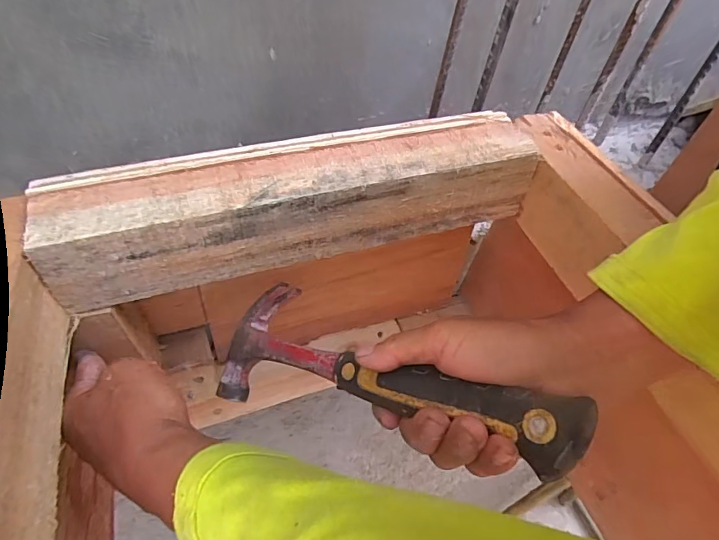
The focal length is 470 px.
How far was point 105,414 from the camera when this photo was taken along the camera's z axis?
25.2 centimetres

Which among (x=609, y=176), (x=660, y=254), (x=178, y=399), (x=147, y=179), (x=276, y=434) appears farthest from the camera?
(x=276, y=434)

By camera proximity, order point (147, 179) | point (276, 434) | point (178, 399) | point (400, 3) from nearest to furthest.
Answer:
point (178, 399) → point (147, 179) → point (400, 3) → point (276, 434)

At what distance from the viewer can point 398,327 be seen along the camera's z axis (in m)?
0.57

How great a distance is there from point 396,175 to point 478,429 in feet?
0.60

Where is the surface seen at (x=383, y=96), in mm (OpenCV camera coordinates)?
(27, -195, 523)

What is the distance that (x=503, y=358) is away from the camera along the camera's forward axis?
24.2 cm

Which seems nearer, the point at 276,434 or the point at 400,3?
the point at 400,3

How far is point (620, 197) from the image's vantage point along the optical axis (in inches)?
13.67

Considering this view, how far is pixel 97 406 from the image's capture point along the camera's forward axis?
256 mm

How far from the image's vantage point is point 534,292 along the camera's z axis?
470mm

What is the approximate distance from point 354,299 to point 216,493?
32.1cm

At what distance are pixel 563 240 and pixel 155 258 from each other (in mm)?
302

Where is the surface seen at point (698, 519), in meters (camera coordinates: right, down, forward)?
(0.256, 0.188, 0.352)

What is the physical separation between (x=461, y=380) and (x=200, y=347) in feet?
0.95

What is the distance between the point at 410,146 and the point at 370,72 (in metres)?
0.18

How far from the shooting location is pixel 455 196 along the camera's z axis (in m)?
0.37

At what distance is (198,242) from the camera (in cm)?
31.0

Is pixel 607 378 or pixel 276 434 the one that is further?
pixel 276 434

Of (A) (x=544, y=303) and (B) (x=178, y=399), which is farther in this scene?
(A) (x=544, y=303)

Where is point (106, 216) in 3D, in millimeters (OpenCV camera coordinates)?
(-156, -33, 287)

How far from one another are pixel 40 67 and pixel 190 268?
0.22m

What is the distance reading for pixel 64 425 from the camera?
269mm
